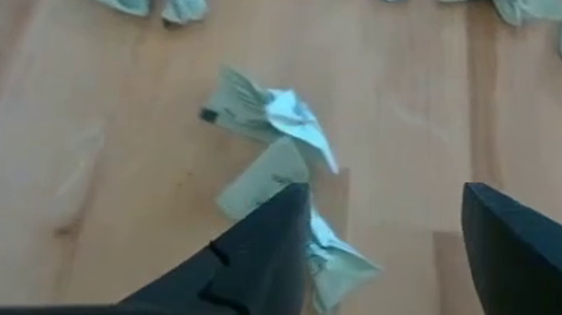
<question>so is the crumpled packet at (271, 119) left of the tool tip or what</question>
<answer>Yes</answer>
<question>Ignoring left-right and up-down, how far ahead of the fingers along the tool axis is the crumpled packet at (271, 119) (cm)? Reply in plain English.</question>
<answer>Only counting the approach direction, the crumpled packet at (271, 119) is forward of the fingertip plane by 5.3 cm.</answer>
